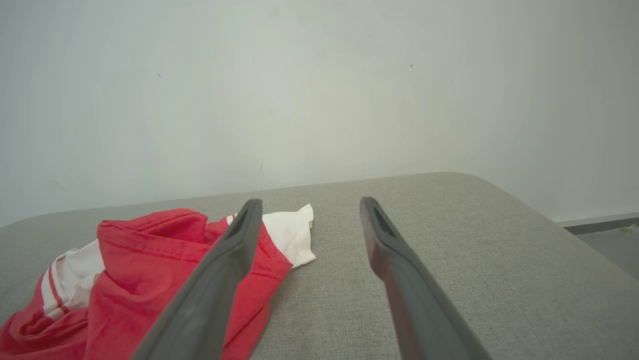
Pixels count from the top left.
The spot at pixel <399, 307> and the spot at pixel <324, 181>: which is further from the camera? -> the spot at pixel <324, 181>
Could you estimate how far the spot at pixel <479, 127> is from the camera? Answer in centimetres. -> 60.9 cm
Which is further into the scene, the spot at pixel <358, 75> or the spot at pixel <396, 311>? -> the spot at pixel <358, 75>
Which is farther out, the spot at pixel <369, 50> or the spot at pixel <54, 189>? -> the spot at pixel <54, 189>
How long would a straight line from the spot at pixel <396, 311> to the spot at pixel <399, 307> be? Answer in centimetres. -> 0.3 cm
